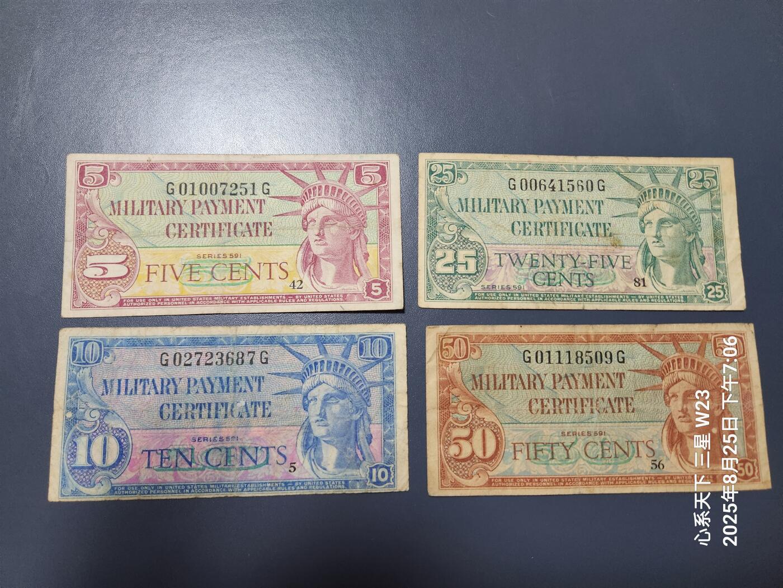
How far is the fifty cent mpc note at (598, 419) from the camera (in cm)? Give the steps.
Edges: (426, 411), (763, 409)
Real size ≈ 10.9 cm
Size in the image = √((763 − 426)² + (411 − 409)²) = 337 px
Focal length ≈ 520 px
Distance = focal length × real size ÷ size in the image = 520 × 10.9 ÷ 337 = 16.8 cm
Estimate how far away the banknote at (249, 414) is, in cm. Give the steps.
Edges: (53, 414), (405, 405)
Real size ≈ 11.1 cm
Size in the image = √((405 − 53)² + (414 − 405)²) = 352 px
Distance = focal length × real size ÷ size in the image = 520 × 11.1 ÷ 352 = 16.4 cm
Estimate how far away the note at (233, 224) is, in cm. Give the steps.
Edges: (65, 235), (400, 235)
Real size ≈ 11.0 cm
Size in the image = 400 − 65 = 335 px
Distance = focal length × real size ÷ size in the image = 520 × 11.0 ÷ 335 = 17.1 cm
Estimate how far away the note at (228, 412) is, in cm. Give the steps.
Edges: (52, 415), (407, 408)
Real size ≈ 11.2 cm
Size in the image = √((407 − 52)² + (415 − 408)²) = 355 px
Distance = focal length × real size ÷ size in the image = 520 × 11.2 ÷ 355 = 16.4 cm
